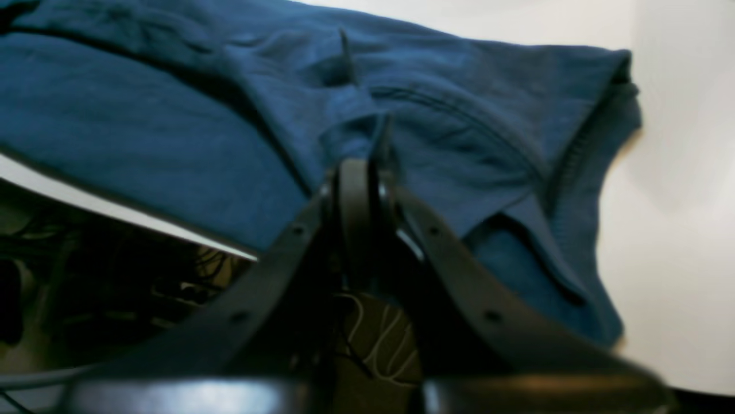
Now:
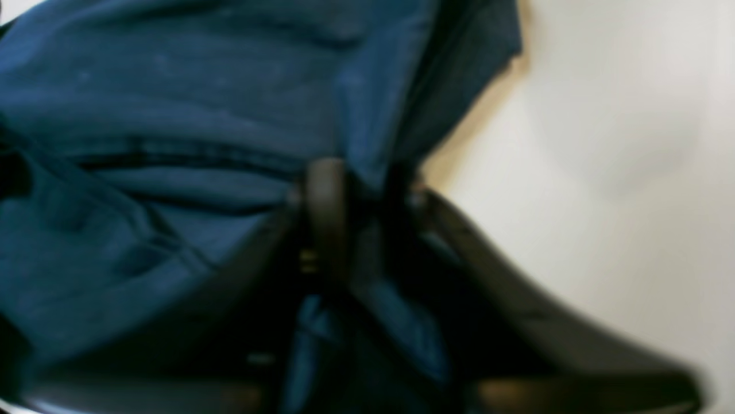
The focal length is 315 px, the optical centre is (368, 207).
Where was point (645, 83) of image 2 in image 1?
[677, 164]
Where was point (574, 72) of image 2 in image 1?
[639, 148]
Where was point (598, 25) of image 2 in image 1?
[655, 129]
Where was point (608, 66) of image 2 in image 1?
[658, 151]
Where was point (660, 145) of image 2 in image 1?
[682, 197]
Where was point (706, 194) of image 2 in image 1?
[706, 230]
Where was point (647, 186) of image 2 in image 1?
[672, 217]
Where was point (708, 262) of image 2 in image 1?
[704, 267]
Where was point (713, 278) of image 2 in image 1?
[706, 277]
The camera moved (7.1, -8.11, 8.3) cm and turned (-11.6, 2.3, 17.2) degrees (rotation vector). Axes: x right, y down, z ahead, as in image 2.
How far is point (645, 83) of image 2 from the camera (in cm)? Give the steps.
Match in image 1: (677, 164)
Lens distortion: small
Without the rotation = (677, 164) rotated by (11.6, -2.3, -17.2) degrees = (640, 6)
Disparity in y = 6 − 83 = -77 px
Pixels from centre = 6 − 207 = -201 px
Depth = (focal length × move down − pixels from centre × move ahead) / disparity = (315 × (-8.11) − (-201) × 8.3) / (-77) = (-2554.65 − (-1668.3)) / (-77) = -886.35 / (-77) = 11.5 cm
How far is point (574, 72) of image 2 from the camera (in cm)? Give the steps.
Match in image 1: (639, 148)
Lens distortion: small
Without the rotation = (639, 148) rotated by (11.6, -2.3, -17.2) degrees = (600, 0)
Disparity in y = 0 − 72 = -72 px
Pixels from centre = 0 − 207 = -207 px
Depth = (focal length × move down − pixels from centre × move ahead) / disparity = (315 × (-8.11) − (-207) × 8.3) / (-72) = (-2554.65 − (-1718.1)) / (-72) = -836.55 / (-72) = 11.6 cm
